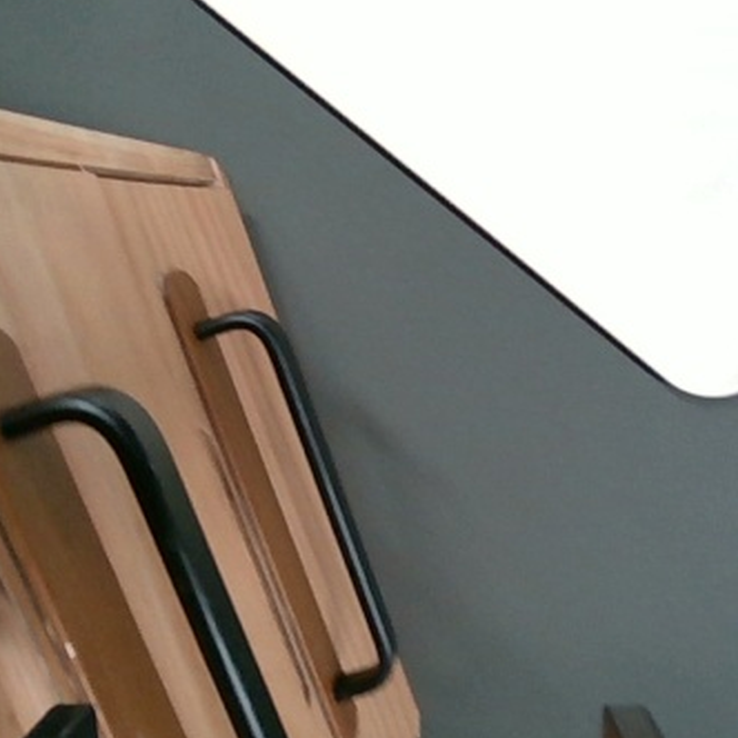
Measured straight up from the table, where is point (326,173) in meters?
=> It's 0.000 meters up.
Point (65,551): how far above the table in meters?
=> Its height is 0.276 meters.
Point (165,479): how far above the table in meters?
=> It's 0.273 meters up.
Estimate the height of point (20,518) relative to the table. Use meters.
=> It's 0.286 meters up.
